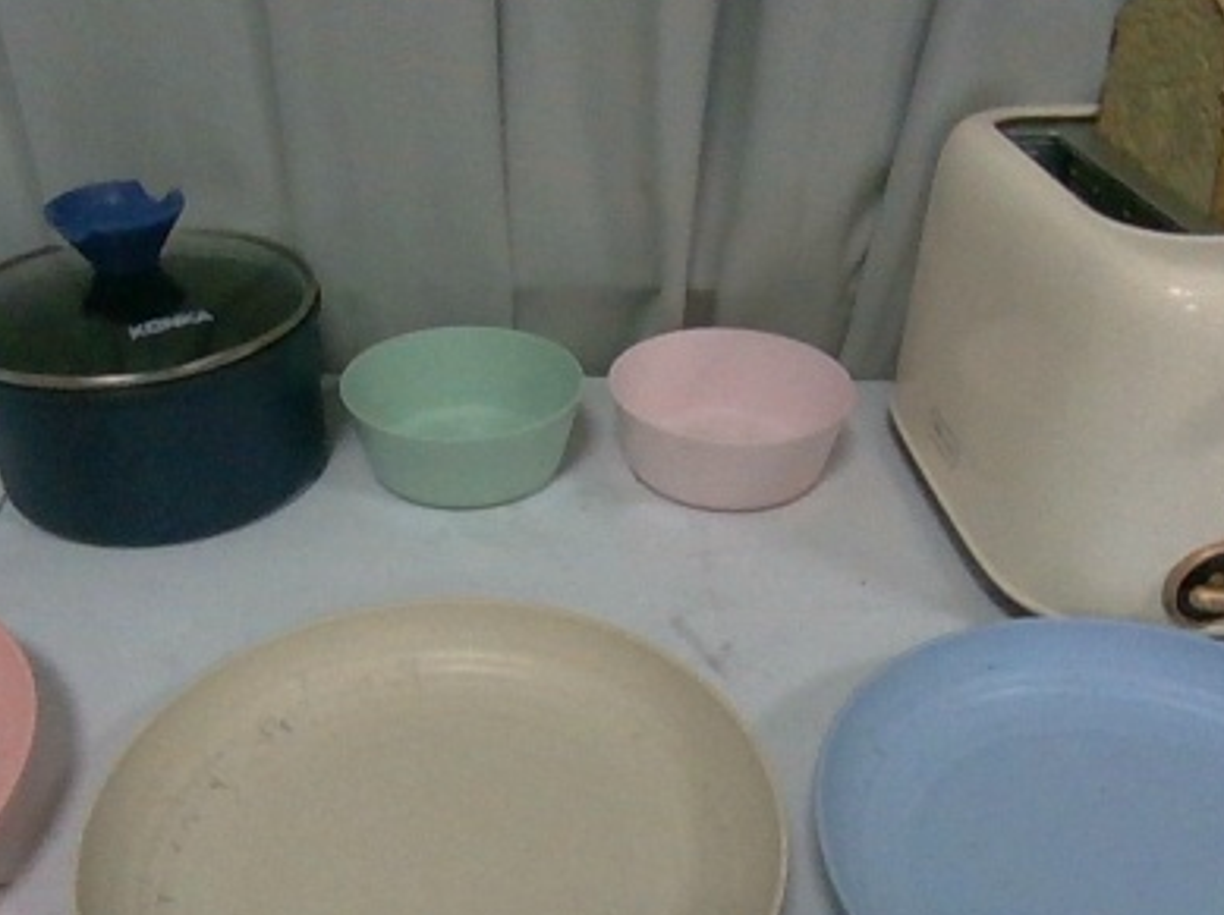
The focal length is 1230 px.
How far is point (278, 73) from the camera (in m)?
0.578
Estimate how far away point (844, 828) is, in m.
0.401
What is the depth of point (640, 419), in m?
0.620
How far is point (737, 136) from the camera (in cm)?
59.5
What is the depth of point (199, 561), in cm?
57.7
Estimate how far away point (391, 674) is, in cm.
48.1
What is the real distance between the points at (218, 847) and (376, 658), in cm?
9.7
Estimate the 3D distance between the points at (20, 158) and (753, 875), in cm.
49.3
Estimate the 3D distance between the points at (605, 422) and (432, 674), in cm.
20.2
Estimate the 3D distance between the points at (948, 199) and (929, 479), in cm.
13.1
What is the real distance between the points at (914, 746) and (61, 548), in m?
0.383
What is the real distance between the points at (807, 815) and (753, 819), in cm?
1.8
